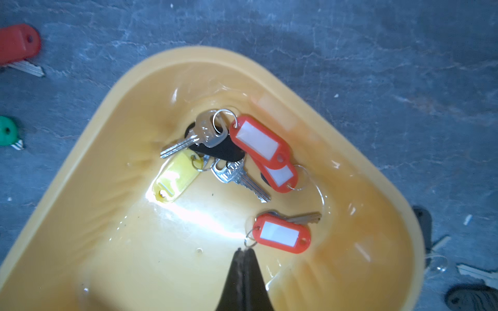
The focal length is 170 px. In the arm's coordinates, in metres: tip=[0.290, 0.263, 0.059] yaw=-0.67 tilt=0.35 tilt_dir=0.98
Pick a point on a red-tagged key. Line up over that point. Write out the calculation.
Red-tagged key: pixel (277, 233)
Going straight down, the gripper lands at: (246, 213)
Offset right in the picture ≈ 0.026 m
Offset up in the picture ≈ -0.013 m
Picture right, in the arm's axes = (cos(yaw), sin(yaw)) = (cos(-0.67), sin(-0.67)) = (0.784, -0.621)
Picture up, in the arm's axes = (-sin(yaw), cos(yaw)) = (0.621, 0.784)
Move = offset right * picture right + offset up * picture up = 0.026 * (0.784, -0.621) + (-0.013) * (0.621, 0.784) = (0.012, -0.026) m
New position = tip + move = (0.290, 0.263) + (0.012, -0.026) = (0.302, 0.237) m
Distance to move = sqrt(0.012^2 + (-0.026)^2) = 0.029 m
Lined up already (within 0.02 m)? 0.029 >= 0.02, so no
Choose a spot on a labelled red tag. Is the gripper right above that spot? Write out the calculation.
Labelled red tag: pixel (281, 177)
Going straight down, the gripper lands at: (246, 213)
Offset right in the picture ≈ 0.026 m
Offset up in the picture ≈ 0.030 m
Picture right, in the arm's axes = (cos(yaw), sin(yaw)) = (cos(-0.67), sin(-0.67)) = (0.784, -0.621)
Picture up, in the arm's axes = (-sin(yaw), cos(yaw)) = (0.621, 0.784)
Move = offset right * picture right + offset up * picture up = 0.026 * (0.784, -0.621) + 0.030 * (0.621, 0.784) = (0.039, 0.007) m
New position = tip + move = (0.290, 0.263) + (0.039, 0.007) = (0.329, 0.270) m
Distance to move = sqrt(0.039^2 + 0.007^2) = 0.040 m
Lined up (within 0.02 m)? 0.040 >= 0.02, so no
